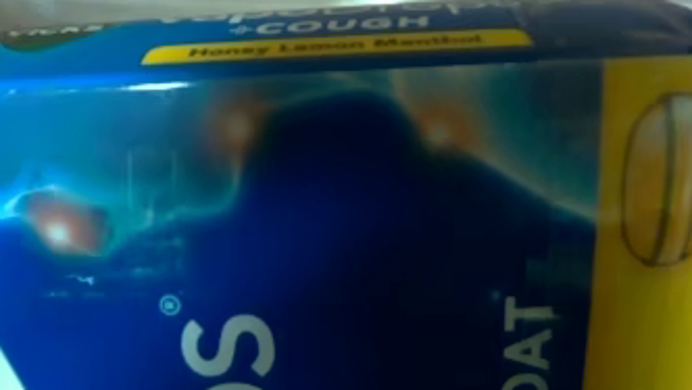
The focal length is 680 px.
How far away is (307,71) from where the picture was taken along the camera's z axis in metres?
0.051

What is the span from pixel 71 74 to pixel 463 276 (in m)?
0.036

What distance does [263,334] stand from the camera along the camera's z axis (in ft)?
0.189

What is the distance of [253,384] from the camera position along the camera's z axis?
0.195 feet

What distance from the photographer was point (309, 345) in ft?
0.190

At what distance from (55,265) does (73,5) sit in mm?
247

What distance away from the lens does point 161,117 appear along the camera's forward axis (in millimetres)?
52

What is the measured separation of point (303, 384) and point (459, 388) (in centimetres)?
1.4

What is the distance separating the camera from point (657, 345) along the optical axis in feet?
0.196

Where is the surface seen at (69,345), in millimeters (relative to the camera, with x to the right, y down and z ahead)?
(-24, 13, 58)

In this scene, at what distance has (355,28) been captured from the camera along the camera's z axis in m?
0.062

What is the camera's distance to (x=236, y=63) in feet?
0.177

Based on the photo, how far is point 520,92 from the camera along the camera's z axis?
0.167 ft

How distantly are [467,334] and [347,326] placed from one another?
10mm

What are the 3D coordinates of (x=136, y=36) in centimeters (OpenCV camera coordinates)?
(-2.0, -1.5, 6.3)

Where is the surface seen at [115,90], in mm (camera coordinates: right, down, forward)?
(-18, -8, 52)

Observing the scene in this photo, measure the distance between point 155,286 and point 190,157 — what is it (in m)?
0.012
